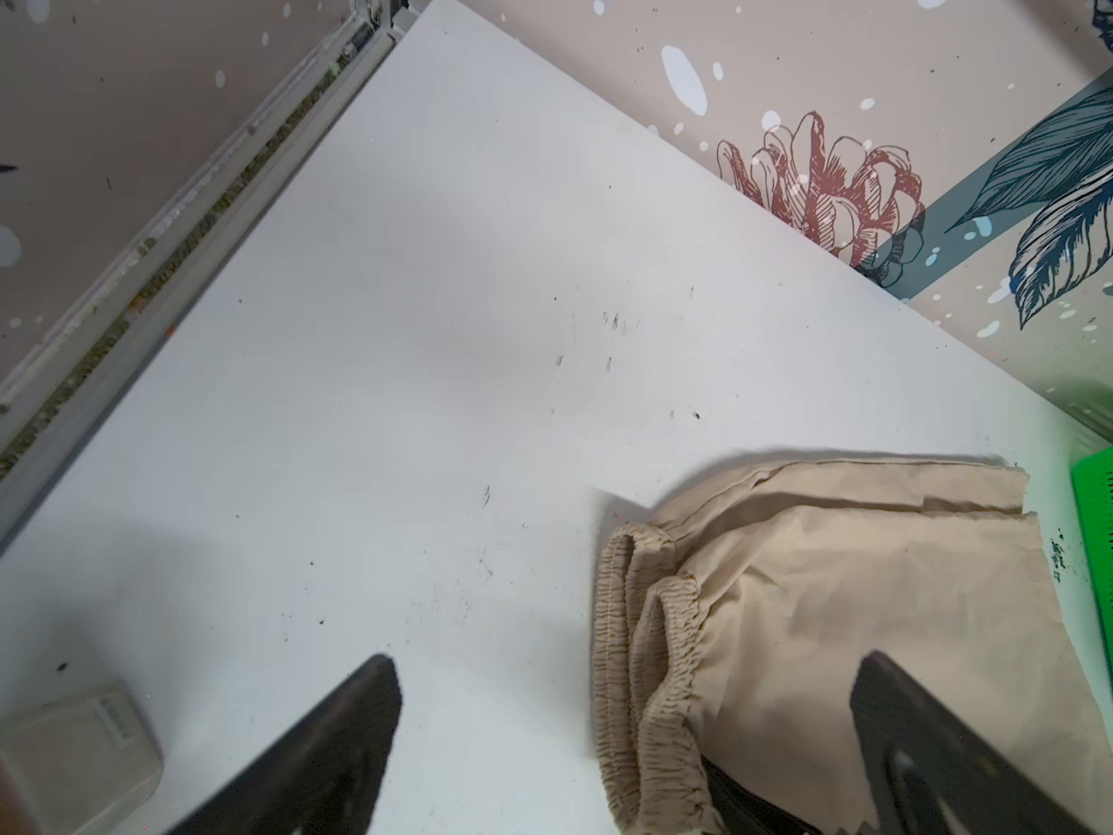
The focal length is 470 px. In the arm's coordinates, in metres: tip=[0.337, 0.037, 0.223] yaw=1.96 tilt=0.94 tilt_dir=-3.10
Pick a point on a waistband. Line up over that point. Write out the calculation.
Waistband: at (647, 651)
Where the gripper would land: (464, 640)
Error right in the image ≈ 0.104 m
Error up in the image ≈ -0.007 m
Image right, in the arm's axes = (cos(yaw), sin(yaw)) = (cos(1.96), sin(1.96)) = (-0.379, 0.925)
Image up, in the arm's axes = (-sin(yaw), cos(yaw)) = (-0.925, -0.379)
Move = error right · image right + error up · image up = 0.104 · (-0.379, 0.925) + (-0.007) · (-0.925, -0.379) = (-0.033, 0.099) m
Goal = tip + move = (0.337, 0.037) + (-0.033, 0.099) = (0.304, 0.136) m
Length of the move = √((-0.033)² + 0.099²) = 0.104 m
Lined up already (within 0.02 m)? 0.104 ≥ 0.02, so no
